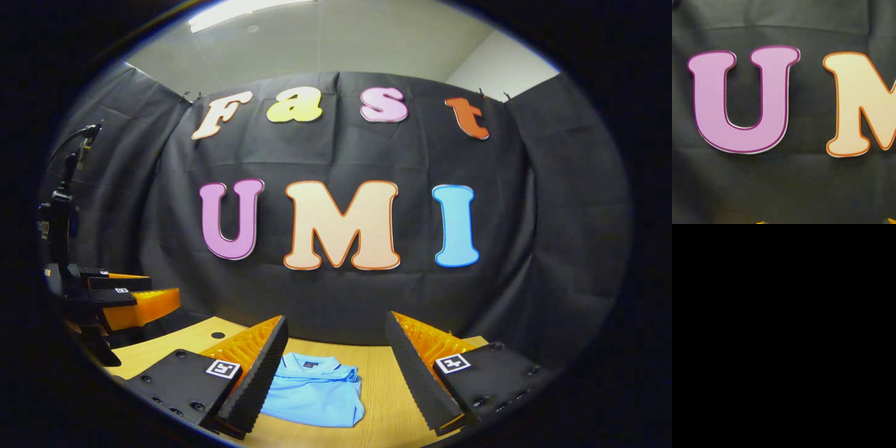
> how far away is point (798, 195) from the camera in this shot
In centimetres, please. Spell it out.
Fifty-five centimetres
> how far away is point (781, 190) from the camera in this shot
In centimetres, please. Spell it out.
Fifty-five centimetres
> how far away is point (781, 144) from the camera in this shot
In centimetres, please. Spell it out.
Fifty-four centimetres
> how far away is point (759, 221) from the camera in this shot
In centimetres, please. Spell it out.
Fifty-seven centimetres
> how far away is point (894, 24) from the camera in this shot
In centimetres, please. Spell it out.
Fifty-two centimetres
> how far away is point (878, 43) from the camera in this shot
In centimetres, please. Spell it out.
Fifty-two centimetres
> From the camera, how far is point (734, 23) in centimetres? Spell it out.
Fifty-six centimetres
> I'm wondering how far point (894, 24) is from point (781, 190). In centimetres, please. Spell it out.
Sixty centimetres
